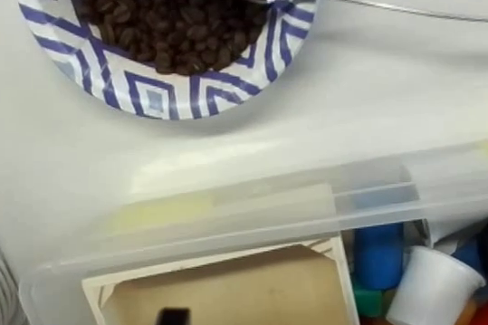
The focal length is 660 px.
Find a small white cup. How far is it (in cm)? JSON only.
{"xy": [439, 285], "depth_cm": 38.1}
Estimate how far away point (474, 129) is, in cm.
38.3
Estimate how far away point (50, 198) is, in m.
0.414
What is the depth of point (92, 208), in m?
0.418
